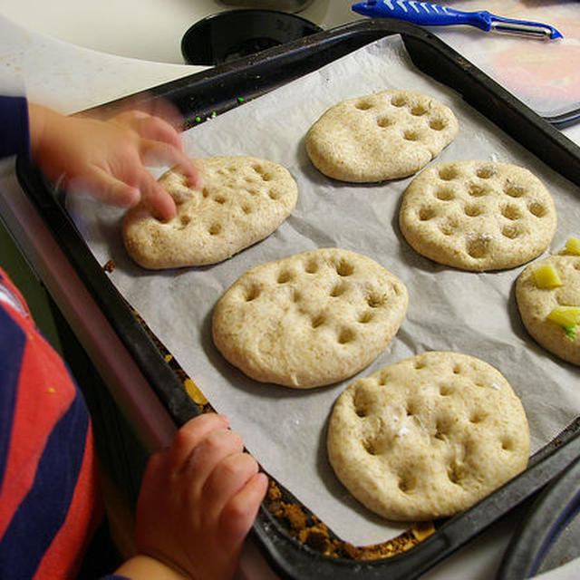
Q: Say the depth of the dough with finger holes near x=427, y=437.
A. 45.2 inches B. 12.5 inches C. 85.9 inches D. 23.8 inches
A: D
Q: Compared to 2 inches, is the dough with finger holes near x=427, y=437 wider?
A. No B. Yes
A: B
